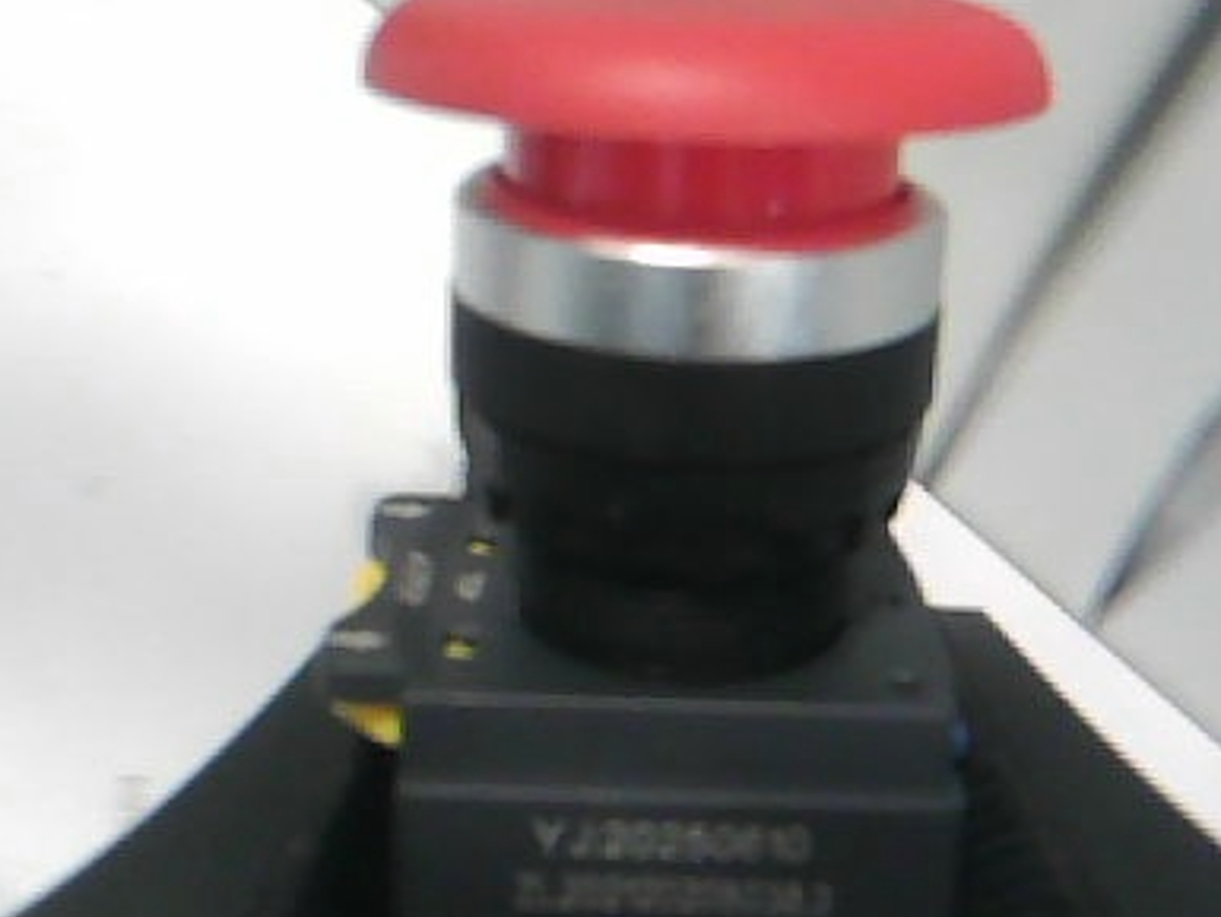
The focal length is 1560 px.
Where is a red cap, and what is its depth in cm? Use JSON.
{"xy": [743, 109], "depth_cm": 7.6}
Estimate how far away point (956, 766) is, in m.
0.10
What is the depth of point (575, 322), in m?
0.08
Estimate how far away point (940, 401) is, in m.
0.58
